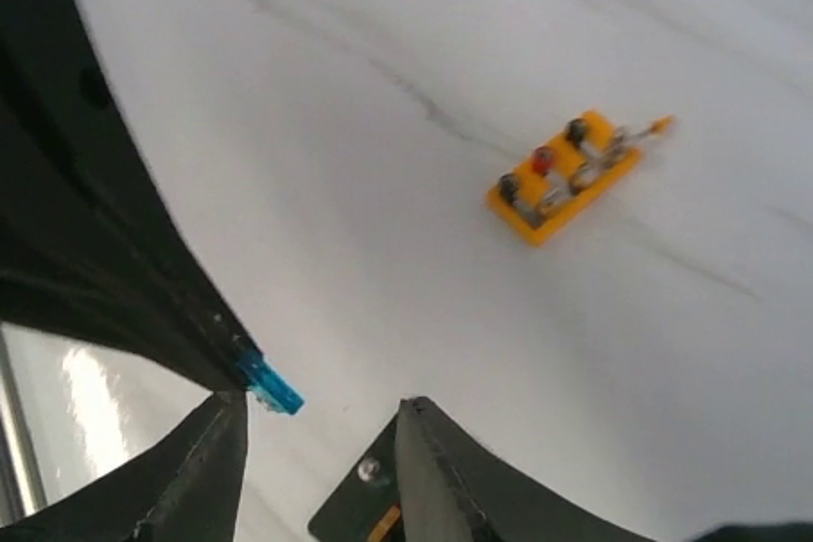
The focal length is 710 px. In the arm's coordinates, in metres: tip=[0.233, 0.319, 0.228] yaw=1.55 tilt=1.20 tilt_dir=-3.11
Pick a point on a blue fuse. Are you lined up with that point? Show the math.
Blue fuse: at (270, 390)
Going straight down, the gripper lands at: (375, 494)
Offset right in the picture ≈ -0.014 m
Offset up in the picture ≈ 0.010 m
Picture right, in the arm's axes = (cos(yaw), sin(yaw)) = (cos(1.55), sin(1.55)) = (0.021, 1.000)
Picture up, in the arm's axes = (-sin(yaw), cos(yaw)) = (-1.000, 0.021)
Move = offset right × picture right + offset up × picture up = -0.014 × (0.021, 1.000) + 0.010 × (-1.000, 0.021) = (-0.010, -0.014) m
Goal = tip + move = (0.233, 0.319) + (-0.010, -0.014) = (0.223, 0.305) m
Length of the move = √((-0.010)² + (-0.014)²) = 0.017 m
Lined up (within 0.02 m)? 0.017 < 0.02, so yes
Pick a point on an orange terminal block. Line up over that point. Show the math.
Orange terminal block: at (593, 153)
Going straight down, the gripper lands at: (375, 494)
Offset right in the picture ≈ 0.118 m
Offset up in the picture ≈ 0.173 m
Picture right, in the arm's axes = (cos(yaw), sin(yaw)) = (cos(1.55), sin(1.55)) = (0.021, 1.000)
Picture up, in the arm's axes = (-sin(yaw), cos(yaw)) = (-1.000, 0.021)
Move = offset right × picture right + offset up × picture up = 0.118 × (0.021, 1.000) + 0.173 × (-1.000, 0.021) = (-0.171, 0.122) m
Goal = tip + move = (0.233, 0.319) + (-0.171, 0.122) = (0.062, 0.441) m
Length of the move = √((-0.171)² + 0.122²) = 0.210 m
Lined up to begin with (within 0.02 m)? 0.210 ≥ 0.02, so no
